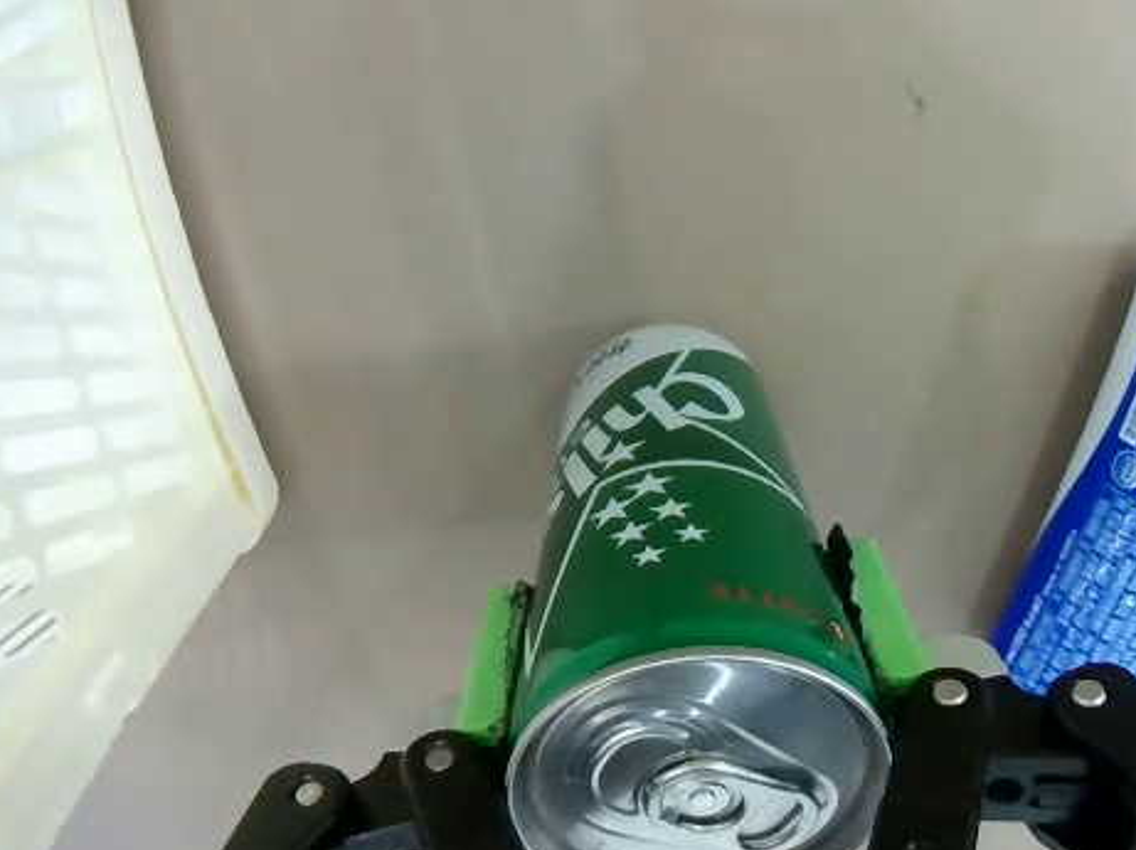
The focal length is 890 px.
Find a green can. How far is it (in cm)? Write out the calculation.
Position in the image: (686, 503)
Edges: (528, 617), (846, 617)
Size in the image = 846 − 528 = 318 px
Real size ≈ 4.6 cm
Depth = focal length × real size ÷ size in the image = 890 × 4.6 ÷ 318 = 12.9 cm
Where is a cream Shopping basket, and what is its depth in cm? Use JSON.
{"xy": [6, 257], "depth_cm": 14.8}
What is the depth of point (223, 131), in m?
0.207
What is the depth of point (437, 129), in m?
0.208
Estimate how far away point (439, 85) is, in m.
0.205
